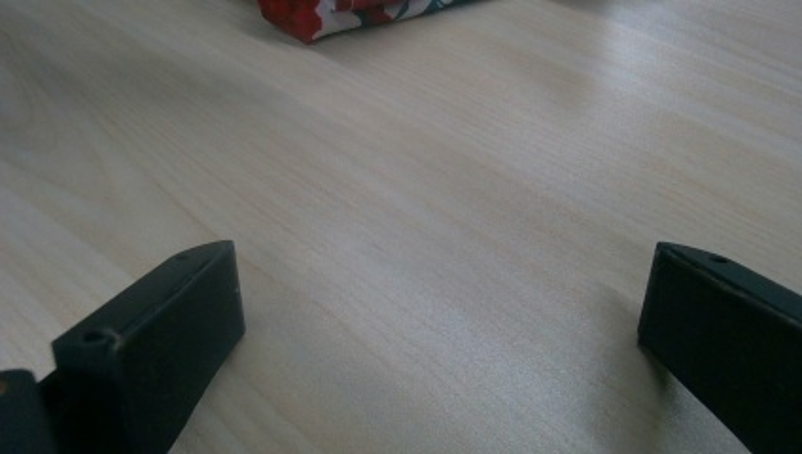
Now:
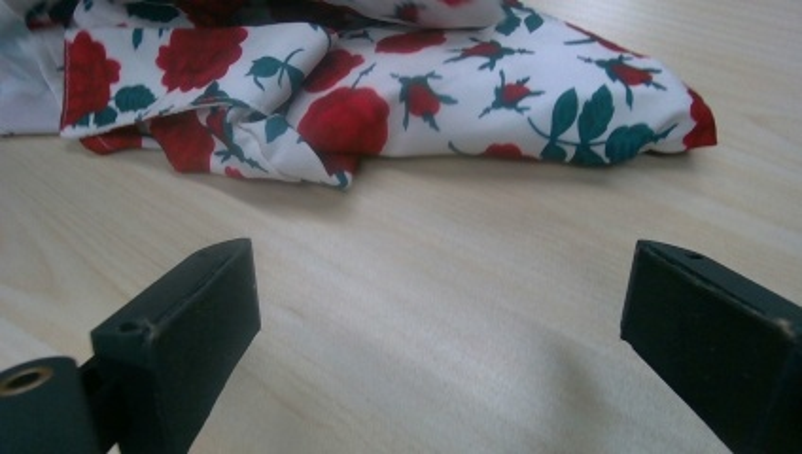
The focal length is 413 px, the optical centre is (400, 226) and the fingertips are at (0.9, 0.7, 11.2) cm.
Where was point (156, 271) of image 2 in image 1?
[221, 191]
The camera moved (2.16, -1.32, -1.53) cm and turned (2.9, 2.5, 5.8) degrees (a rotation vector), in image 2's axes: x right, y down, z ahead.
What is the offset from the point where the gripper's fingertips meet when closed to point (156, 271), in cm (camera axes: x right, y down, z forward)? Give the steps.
In image 1: (221, 191)
Lens distortion: small
Corrected for the turn = (221, 191) rotated by (-2.9, -2.5, -5.8) degrees = (198, 231)
Disparity in x = 198 − 156 = 42 px
Pixels from centre = 198 − 400 = -202 px
Depth = (focal length × move right − pixels from centre × move ahead) ÷ disparity = (413 × 2.16 − (-202) × (-1.53)) ÷ 42 = (892.08 − 309.06) ÷ 42 = 583.02 ÷ 42 = 13.9 cm
Right of the camera = (x − centre x) × depth ÷ focal length = (156 − 400) × 13.9 ÷ 413 = -8.2 cm
Down from the camera = (y − centre y) × depth ÷ focal length = (271 − 226) × 13.9 ÷ 413 = 1.5 cm
From the fingertips = (right, down, depth) − fingertips = (-8.2, 1.5, 13.9) − (0.9, 0.7, 11.2) = (-9.1, 0.8, 2.7) cm
If I closed now, would that point be between the fingertips? no
